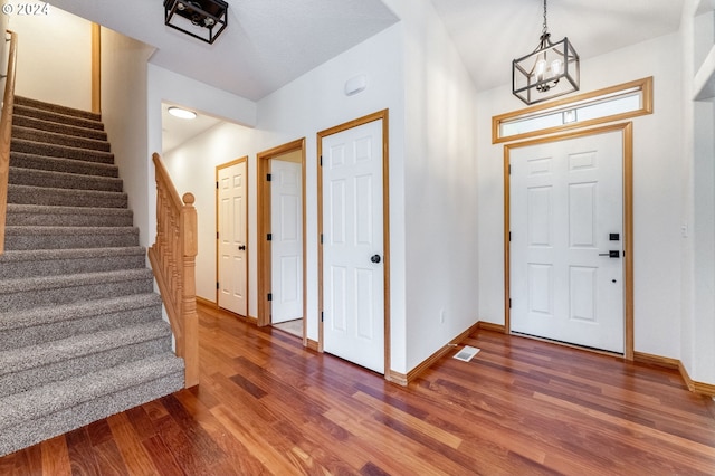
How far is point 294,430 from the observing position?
1.79 m

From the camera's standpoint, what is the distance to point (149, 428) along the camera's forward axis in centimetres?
181

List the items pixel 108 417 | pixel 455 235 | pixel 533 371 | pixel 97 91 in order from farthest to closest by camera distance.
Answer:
1. pixel 97 91
2. pixel 455 235
3. pixel 533 371
4. pixel 108 417

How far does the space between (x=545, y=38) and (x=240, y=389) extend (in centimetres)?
322

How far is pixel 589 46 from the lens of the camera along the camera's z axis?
281cm

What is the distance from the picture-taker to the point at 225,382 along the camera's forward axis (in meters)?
2.35

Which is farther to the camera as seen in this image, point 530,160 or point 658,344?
point 530,160

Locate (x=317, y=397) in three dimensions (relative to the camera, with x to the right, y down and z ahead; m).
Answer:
(-0.27, 1.09, 2.14)

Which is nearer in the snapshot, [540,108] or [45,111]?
[540,108]

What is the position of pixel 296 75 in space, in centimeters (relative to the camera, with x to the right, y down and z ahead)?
(-60, -160, 308)

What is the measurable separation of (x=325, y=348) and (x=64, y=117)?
4.19 m

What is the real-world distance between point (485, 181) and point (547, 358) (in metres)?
1.91

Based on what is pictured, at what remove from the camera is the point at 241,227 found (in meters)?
3.96

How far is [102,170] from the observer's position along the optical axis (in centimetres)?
343

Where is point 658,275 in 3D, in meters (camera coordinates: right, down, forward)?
(2.53, 0.32, 2.63)

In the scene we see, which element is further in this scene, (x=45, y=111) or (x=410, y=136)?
(x=45, y=111)

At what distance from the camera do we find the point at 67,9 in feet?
7.34

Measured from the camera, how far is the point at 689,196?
2.27m

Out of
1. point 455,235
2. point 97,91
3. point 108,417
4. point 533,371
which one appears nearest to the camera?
point 108,417

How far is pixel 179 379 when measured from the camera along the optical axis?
222 cm

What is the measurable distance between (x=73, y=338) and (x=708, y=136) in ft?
14.9

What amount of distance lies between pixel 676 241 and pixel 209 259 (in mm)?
5221

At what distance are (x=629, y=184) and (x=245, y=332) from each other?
4.00 metres
